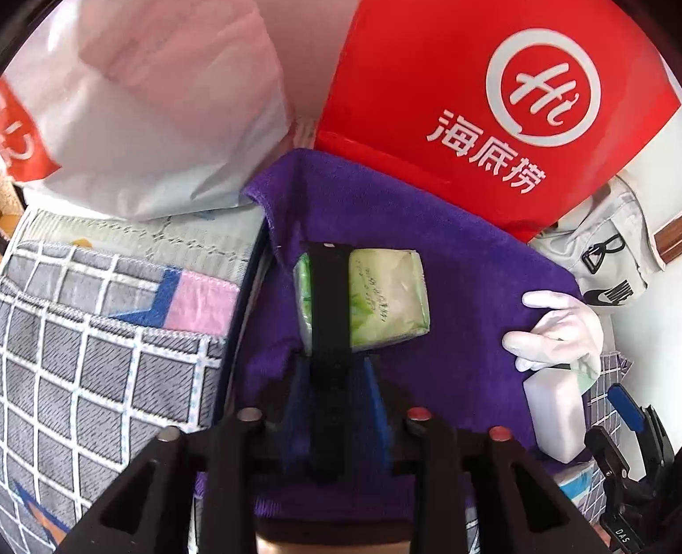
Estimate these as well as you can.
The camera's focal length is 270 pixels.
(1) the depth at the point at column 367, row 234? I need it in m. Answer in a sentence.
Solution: I'd say 0.19m.
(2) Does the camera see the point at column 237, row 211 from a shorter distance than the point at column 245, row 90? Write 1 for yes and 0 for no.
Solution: 0
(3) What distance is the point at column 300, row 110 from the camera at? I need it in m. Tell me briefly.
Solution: Close to 0.20m.
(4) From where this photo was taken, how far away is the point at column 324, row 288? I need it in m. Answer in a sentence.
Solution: It's 0.14m away.
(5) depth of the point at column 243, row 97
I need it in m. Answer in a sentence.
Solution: I'd estimate 0.11m.
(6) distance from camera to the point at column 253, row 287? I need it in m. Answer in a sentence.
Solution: I'd estimate 0.14m.
